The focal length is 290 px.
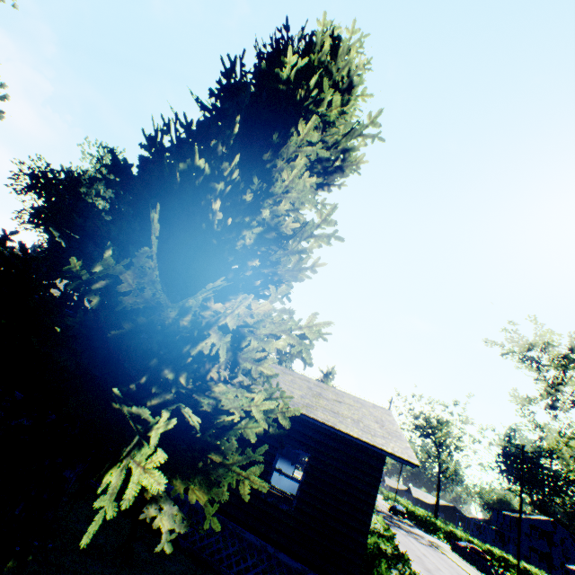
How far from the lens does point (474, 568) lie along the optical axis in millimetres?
31828

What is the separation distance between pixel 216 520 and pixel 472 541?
6276 centimetres

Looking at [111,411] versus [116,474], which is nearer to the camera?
[116,474]

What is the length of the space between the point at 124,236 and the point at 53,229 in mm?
22692

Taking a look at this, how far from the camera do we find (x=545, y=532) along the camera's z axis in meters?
54.2

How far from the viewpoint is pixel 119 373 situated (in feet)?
17.9

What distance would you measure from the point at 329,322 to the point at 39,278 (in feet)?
22.3

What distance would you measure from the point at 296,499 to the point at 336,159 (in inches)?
454

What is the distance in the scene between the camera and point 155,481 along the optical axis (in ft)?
11.9

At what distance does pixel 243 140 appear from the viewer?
9.40 m

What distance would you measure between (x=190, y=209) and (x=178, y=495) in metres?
8.45

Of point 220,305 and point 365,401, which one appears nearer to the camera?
point 220,305

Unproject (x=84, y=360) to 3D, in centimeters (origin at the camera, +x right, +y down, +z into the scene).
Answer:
(-348, 126, 494)

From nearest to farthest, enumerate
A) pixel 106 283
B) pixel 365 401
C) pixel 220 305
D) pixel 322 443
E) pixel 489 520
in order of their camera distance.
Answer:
pixel 106 283
pixel 220 305
pixel 322 443
pixel 365 401
pixel 489 520

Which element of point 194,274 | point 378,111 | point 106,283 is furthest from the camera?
point 378,111

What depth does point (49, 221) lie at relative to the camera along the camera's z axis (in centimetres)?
2462

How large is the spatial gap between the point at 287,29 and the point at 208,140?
7786 mm

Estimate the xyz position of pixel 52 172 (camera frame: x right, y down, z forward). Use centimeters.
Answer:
(-2181, -1063, 2669)

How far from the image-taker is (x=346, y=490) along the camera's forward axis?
843 cm

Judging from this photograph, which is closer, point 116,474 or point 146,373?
point 116,474

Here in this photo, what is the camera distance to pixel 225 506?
28.0 feet

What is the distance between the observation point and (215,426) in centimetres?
564

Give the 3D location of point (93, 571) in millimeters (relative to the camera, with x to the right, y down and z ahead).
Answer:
(-3904, 5733, 5797)
